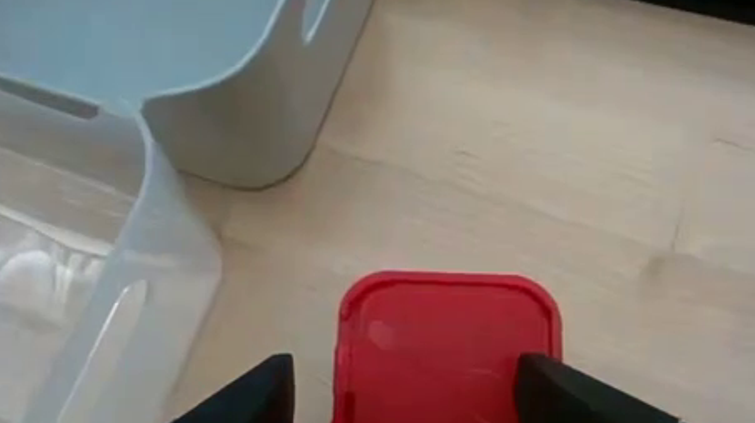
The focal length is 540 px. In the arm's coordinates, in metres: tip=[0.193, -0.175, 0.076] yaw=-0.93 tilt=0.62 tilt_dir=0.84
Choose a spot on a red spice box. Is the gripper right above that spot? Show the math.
Red spice box: at (445, 422)
Going straight down, the gripper lands at: (408, 381)
Offset right in the picture ≈ 0.007 m
Offset up in the picture ≈ -0.009 m
Picture right, in the arm's axes = (cos(yaw), sin(yaw)) = (cos(-0.93), sin(-0.93)) = (0.598, -0.802)
Picture up, in the arm's axes = (-sin(yaw), cos(yaw)) = (0.802, 0.598)
Move = offset right × picture right + offset up × picture up = 0.007 × (0.598, -0.802) + (-0.009) × (0.802, 0.598) = (-0.003, -0.011) m
Goal = tip + move = (0.193, -0.175) + (-0.003, -0.011) = (0.190, -0.186) m
Length of the move = √((-0.003)² + (-0.011)²) = 0.011 m
Lined up (within 0.02 m)? 0.011 < 0.02, so yes
